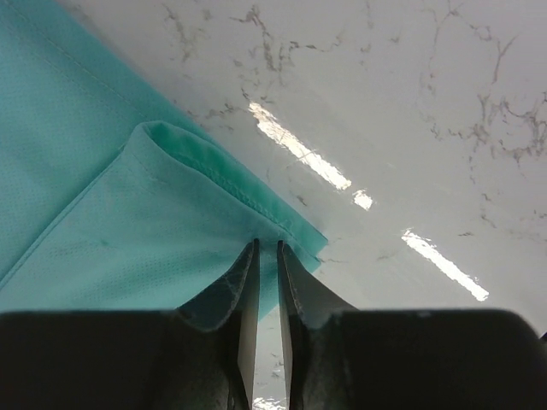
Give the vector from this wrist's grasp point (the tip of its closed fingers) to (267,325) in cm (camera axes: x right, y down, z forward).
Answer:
(-0.1, 4.1, 2.2)

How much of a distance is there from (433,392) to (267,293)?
0.446 feet

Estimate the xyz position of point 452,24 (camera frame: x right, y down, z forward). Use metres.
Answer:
(0.075, -0.075, 0.137)

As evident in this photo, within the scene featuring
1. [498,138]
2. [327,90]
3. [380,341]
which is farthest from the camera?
[498,138]

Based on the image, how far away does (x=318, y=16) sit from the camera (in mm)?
128

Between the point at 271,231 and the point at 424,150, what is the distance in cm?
8.0

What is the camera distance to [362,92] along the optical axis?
0.14 metres

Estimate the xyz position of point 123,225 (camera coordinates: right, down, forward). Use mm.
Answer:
(-62, 8, 138)

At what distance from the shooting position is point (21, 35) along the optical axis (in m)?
0.11

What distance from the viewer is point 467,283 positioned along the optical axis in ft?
0.60

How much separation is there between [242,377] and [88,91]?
0.11m

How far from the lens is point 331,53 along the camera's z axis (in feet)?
0.44

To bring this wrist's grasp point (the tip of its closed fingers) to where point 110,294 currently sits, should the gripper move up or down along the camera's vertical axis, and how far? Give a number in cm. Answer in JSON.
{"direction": "down", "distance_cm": 1.9}

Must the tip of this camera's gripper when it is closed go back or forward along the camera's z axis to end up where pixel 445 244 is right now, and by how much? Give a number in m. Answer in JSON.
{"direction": "forward", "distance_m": 0.024}

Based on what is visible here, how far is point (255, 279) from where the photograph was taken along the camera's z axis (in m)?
0.12

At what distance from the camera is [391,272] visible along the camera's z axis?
0.569 ft

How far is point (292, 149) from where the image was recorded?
0.14m

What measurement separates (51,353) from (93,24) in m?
0.12

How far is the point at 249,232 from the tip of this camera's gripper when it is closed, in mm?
12

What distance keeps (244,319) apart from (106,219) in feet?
0.28

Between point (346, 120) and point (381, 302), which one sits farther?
point (381, 302)

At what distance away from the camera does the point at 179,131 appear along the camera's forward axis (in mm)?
130

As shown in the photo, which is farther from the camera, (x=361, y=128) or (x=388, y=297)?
(x=388, y=297)

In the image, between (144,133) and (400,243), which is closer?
(144,133)

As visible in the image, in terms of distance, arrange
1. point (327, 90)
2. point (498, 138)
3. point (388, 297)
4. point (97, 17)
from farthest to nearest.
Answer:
1. point (388, 297)
2. point (498, 138)
3. point (327, 90)
4. point (97, 17)

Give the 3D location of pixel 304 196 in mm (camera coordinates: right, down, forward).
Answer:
(15, -4, 151)

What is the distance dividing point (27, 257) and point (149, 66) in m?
0.09
